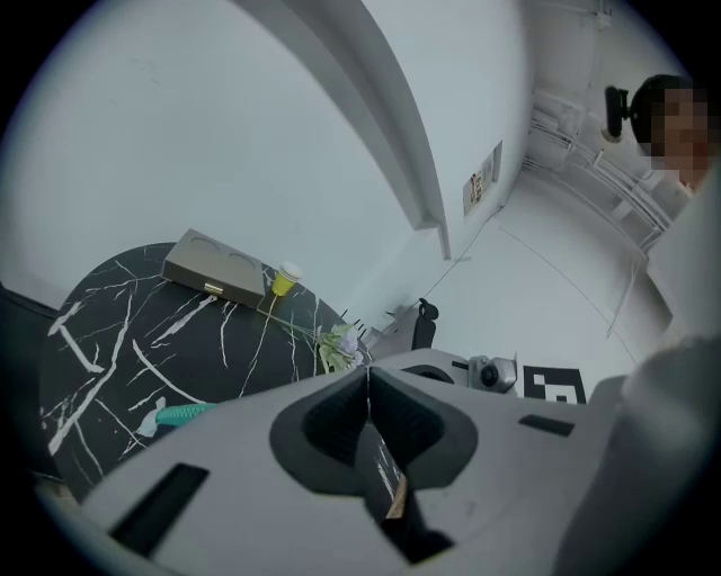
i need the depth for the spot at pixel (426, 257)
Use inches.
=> 51.0 inches
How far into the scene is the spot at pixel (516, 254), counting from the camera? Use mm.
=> 1345 millimetres
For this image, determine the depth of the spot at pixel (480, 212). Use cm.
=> 127.4 centimetres
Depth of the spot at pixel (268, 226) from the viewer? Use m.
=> 0.542 metres
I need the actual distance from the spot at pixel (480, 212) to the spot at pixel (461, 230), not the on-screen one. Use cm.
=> 31.4 centimetres
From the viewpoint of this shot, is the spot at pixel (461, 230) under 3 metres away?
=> yes
